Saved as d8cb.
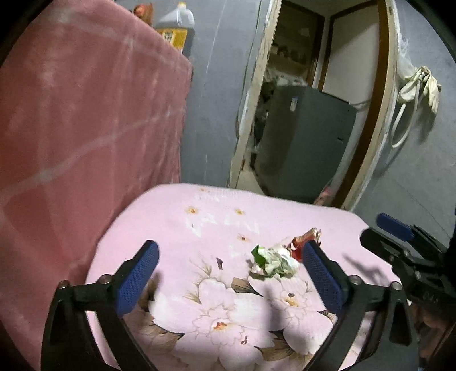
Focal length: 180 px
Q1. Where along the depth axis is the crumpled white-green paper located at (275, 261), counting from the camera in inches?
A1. 6.3

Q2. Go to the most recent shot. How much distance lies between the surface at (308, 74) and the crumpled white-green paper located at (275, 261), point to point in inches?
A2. 81.5

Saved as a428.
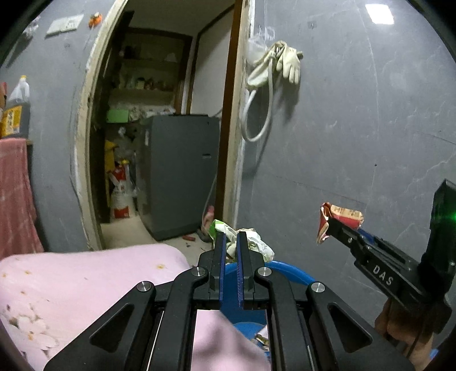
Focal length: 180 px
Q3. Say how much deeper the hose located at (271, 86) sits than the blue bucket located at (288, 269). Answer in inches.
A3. 11.0

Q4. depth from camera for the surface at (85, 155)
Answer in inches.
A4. 18.6

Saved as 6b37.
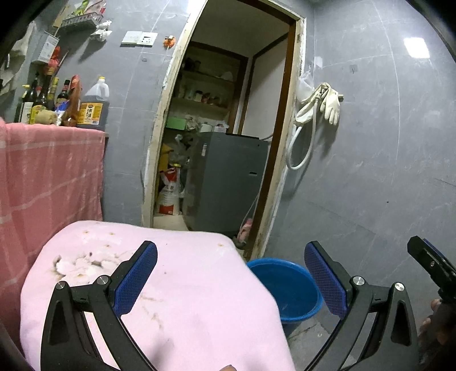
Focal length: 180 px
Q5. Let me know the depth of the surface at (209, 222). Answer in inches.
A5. 53.0

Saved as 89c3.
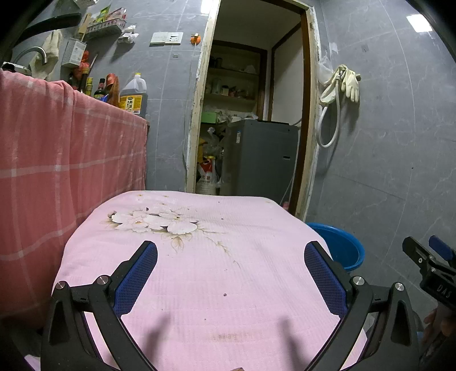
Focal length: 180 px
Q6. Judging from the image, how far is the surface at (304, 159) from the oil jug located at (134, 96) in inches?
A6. 40.5

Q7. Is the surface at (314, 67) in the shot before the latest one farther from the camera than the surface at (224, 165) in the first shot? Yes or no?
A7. yes

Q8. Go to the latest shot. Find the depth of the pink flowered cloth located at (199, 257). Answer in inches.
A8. 8.2

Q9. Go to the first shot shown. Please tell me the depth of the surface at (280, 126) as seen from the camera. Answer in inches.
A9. 44.9

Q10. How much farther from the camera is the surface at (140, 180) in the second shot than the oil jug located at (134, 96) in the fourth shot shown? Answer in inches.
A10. 22.5

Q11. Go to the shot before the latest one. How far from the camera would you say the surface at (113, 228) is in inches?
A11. 14.3

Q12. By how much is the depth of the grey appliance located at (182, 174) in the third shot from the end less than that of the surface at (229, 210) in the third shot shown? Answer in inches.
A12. 10.5

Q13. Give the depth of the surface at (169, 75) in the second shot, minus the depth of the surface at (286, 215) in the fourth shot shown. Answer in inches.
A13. 47.7

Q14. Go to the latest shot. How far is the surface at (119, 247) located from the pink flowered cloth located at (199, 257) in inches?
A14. 4.6

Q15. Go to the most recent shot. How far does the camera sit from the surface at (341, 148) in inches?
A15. 34.1

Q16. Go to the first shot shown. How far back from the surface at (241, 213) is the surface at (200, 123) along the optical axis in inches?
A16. 13.4

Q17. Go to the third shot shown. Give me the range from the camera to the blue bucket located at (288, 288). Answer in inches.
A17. 20.9

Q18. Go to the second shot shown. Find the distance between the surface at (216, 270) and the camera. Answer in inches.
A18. 3.0

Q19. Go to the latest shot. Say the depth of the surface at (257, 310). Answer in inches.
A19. 5.6

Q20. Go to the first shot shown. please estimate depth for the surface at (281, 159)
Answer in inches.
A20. 43.8

